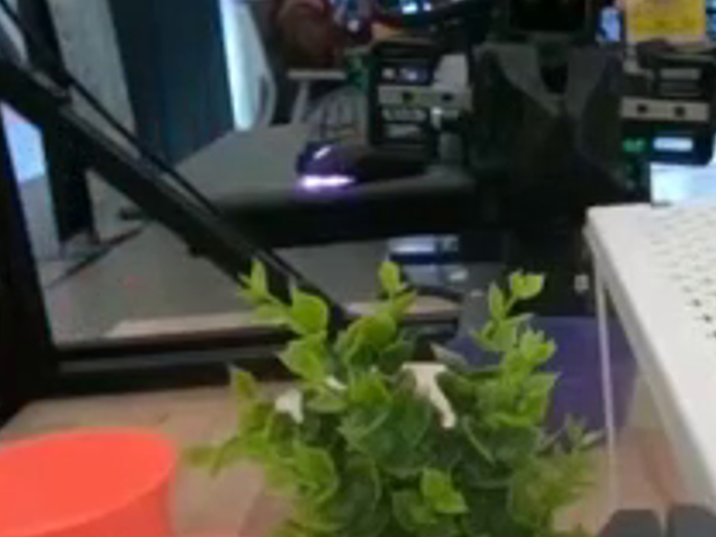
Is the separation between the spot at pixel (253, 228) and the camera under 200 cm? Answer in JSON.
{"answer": true}
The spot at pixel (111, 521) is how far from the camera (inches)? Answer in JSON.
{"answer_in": 19.7}
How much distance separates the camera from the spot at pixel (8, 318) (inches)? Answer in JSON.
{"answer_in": 31.2}
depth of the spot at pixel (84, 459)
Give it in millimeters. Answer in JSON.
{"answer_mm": 592}
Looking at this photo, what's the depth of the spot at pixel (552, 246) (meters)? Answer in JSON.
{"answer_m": 0.749}
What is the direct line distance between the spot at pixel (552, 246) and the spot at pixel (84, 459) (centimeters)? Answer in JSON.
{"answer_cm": 33.0}
